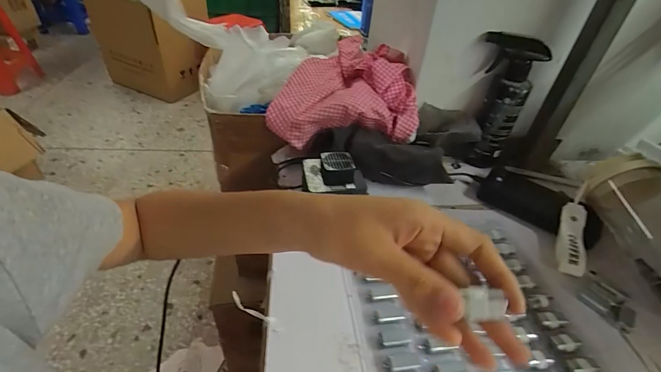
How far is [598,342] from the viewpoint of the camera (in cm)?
33.6

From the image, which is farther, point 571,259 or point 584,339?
point 571,259

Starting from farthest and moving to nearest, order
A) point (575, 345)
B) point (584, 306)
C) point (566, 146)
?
point (566, 146) → point (584, 306) → point (575, 345)

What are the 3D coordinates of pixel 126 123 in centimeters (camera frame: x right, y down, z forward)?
(-113.4, -34.5, 187.8)

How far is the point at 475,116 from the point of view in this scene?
545 millimetres

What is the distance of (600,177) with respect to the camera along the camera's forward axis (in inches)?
17.05

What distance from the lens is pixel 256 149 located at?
1.828ft

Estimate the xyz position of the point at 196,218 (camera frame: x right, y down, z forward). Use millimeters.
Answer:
(-114, 28, 287)

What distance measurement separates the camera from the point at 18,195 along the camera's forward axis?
197 mm

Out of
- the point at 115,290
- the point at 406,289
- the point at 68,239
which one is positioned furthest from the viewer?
the point at 115,290

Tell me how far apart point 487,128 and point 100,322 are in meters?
1.204

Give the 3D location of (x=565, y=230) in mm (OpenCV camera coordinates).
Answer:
(305, 58, 440)

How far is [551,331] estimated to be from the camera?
34.3 centimetres

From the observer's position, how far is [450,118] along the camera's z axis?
0.557 metres

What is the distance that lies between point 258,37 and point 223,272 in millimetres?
522

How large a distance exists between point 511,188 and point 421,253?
37.9cm

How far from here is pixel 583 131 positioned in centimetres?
60.1

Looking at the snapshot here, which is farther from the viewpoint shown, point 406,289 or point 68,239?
point 68,239

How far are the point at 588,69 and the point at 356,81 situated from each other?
1.074 ft

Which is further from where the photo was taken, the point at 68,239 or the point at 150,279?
the point at 150,279

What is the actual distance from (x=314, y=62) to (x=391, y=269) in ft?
1.618

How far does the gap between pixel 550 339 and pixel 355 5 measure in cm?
127.2

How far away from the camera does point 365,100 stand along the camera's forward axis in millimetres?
503
